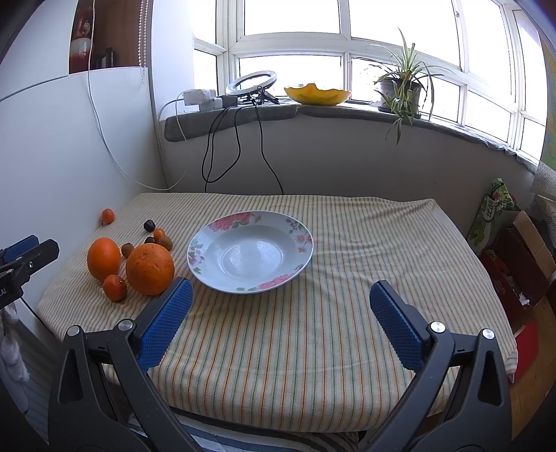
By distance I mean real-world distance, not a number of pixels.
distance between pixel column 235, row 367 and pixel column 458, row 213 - 33.0 inches
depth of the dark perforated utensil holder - No dark perforated utensil holder visible
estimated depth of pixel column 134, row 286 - 8.9 inches
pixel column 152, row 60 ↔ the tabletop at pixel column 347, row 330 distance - 33.2 inches
